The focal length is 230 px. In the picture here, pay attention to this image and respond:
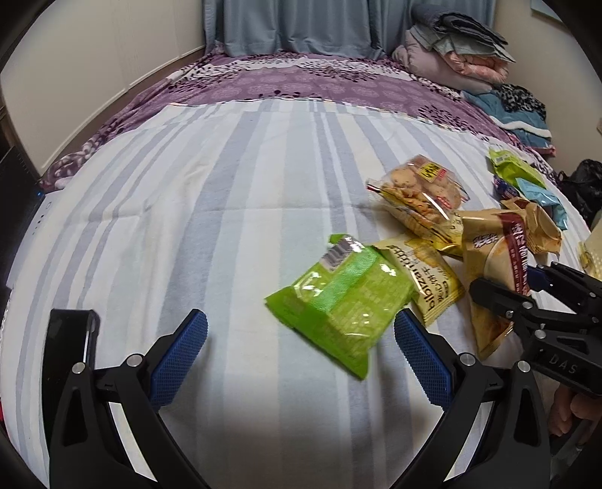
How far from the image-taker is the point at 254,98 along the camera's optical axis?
551 millimetres

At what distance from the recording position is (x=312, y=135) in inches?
11.48

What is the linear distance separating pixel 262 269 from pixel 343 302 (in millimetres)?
64

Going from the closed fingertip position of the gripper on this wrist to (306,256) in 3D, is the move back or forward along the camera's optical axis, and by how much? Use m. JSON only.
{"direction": "forward", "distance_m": 0.037}

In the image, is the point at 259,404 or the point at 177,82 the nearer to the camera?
the point at 259,404

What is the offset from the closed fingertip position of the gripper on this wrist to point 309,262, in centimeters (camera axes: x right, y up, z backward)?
(0.8, 2.4, -3.4)

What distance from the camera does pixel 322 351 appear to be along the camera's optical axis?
128 millimetres

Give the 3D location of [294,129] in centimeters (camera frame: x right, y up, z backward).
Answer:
(-0.5, 16.9, -30.4)

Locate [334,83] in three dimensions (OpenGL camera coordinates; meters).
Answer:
(0.125, 0.566, -0.652)

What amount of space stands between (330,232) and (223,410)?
14.7 centimetres

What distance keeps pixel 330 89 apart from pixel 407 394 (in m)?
0.77

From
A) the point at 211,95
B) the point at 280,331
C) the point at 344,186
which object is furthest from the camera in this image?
the point at 211,95

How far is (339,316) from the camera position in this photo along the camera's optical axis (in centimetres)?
11.8

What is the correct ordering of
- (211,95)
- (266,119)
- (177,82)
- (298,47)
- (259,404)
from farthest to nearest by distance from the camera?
1. (298,47)
2. (177,82)
3. (211,95)
4. (266,119)
5. (259,404)

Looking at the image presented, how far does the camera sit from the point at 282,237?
0.584 ft

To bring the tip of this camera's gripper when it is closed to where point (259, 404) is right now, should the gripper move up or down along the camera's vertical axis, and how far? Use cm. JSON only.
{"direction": "down", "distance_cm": 5.4}

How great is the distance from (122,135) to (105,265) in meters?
0.38

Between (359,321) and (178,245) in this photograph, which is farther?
(178,245)

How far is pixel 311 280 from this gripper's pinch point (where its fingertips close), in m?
0.02

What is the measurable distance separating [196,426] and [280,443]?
4.9 cm

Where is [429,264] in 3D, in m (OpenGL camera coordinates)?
(0.095, -0.013, -0.150)

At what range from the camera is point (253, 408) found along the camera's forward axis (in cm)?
10.6

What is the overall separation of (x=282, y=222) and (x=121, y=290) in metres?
0.15

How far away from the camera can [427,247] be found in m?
0.16

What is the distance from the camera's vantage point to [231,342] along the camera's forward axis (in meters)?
0.13

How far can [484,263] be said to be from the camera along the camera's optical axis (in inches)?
4.58

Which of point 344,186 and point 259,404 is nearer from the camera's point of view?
point 259,404
